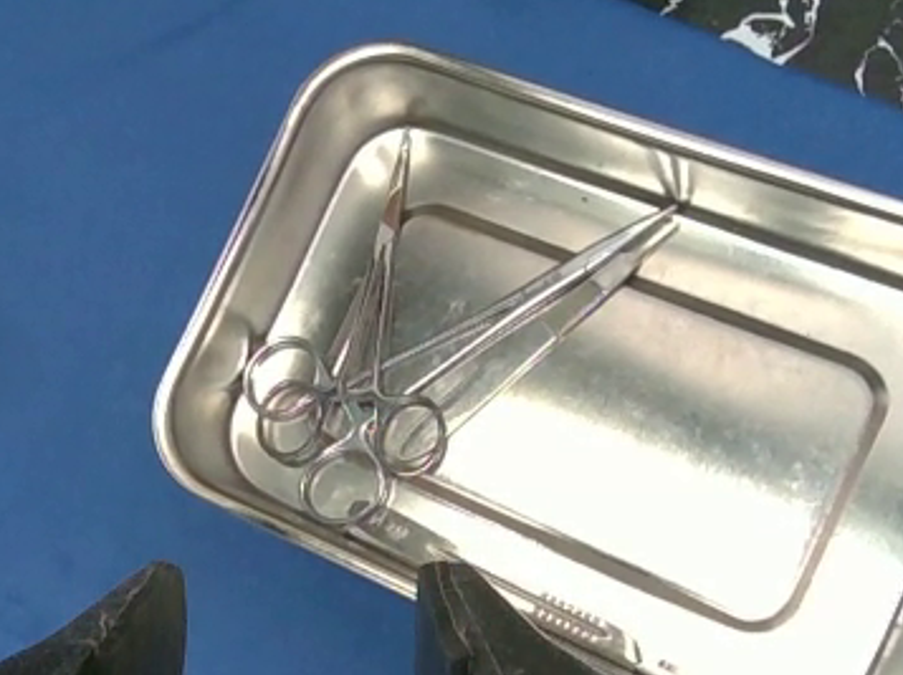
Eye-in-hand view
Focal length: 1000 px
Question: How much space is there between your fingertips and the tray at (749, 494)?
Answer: About 21.2 cm.

